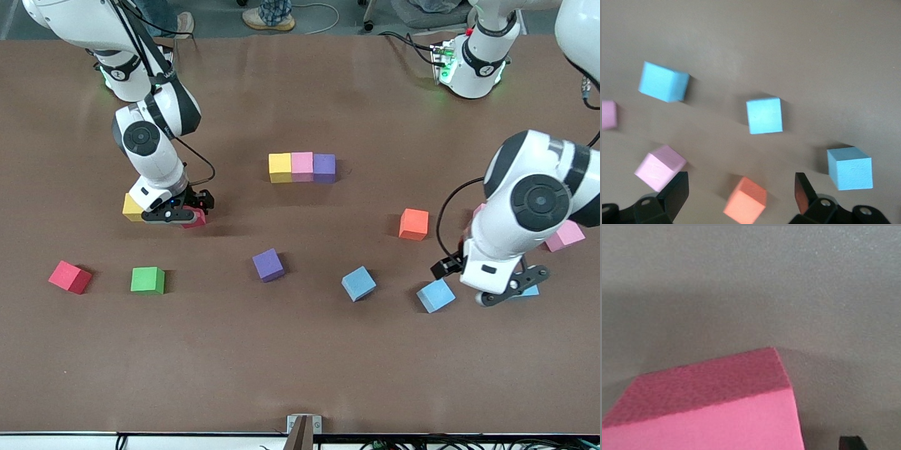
Q1. Checking: how far is pixel x=859, y=279 from my camera right now? Round it. Write numbers in words.
A1. eighteen centimetres

Q2. Can you measure pixel x=835, y=279 to pixel x=752, y=333? Round it. Write numbers in words.
A2. four centimetres

Q3. What depth would a depth sensor at the camera report for pixel x=730, y=244? Round it. Write numbers in words.
A3. seventeen centimetres

Q4. Tell me the distance from the camera to pixel x=656, y=275. Round it. Write numbers in words.
A4. eighteen centimetres

